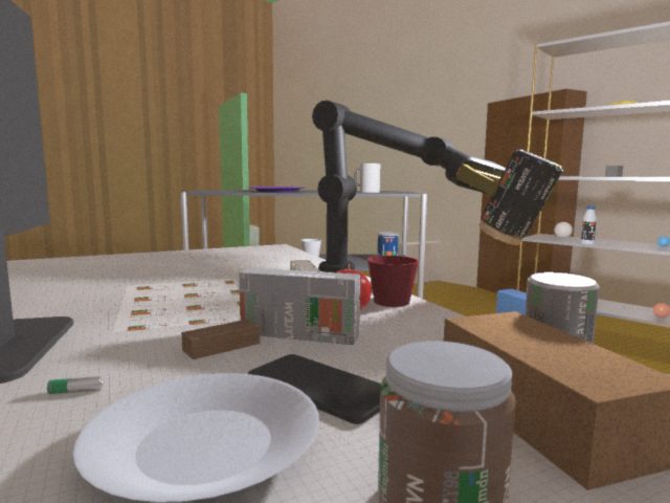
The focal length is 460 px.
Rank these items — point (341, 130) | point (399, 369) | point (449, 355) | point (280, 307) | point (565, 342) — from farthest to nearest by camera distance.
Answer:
point (341, 130), point (280, 307), point (565, 342), point (449, 355), point (399, 369)

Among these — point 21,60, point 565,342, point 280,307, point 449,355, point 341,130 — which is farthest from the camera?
point 341,130

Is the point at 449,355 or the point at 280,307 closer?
the point at 449,355

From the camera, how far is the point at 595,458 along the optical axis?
33.5 cm

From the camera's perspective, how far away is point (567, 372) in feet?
1.24

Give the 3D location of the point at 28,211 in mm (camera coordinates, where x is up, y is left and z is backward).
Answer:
(65, 491, -743)

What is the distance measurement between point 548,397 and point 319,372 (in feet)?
0.78

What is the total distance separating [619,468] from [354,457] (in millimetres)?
198

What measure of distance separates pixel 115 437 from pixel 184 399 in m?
0.07

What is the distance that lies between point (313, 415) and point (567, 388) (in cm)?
20.4

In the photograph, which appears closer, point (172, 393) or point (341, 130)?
point (172, 393)

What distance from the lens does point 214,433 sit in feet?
1.32

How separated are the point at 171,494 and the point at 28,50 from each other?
77.8cm

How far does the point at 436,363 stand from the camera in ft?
0.99

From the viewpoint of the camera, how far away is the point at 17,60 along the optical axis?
0.72 metres

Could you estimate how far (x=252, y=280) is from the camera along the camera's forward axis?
64.3cm

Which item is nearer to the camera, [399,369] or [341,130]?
[399,369]

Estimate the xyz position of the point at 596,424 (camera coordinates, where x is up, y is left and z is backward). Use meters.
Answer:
(-0.123, -0.186, -0.330)

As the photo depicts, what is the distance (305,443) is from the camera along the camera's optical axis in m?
0.36

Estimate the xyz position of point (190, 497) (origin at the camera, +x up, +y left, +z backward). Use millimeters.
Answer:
(-156, 92, -295)

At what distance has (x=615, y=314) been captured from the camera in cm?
186.1

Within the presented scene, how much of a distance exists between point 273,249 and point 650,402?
114.1cm

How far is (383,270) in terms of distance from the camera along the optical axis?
0.79m
